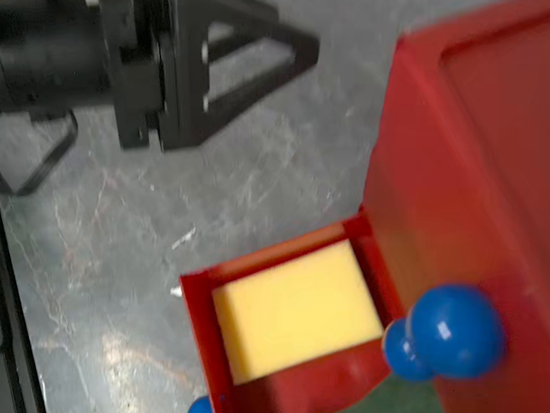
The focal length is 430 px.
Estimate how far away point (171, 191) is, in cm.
40.4
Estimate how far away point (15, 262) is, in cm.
40.7
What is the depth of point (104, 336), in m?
0.369
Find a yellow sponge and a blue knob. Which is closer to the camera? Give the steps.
Yellow sponge: pixel (296, 313), depth ≈ 33.1 cm
Blue knob: pixel (454, 329), depth ≈ 14.5 cm
Compare the depths: 14.5 < 33.1
Closer: blue knob
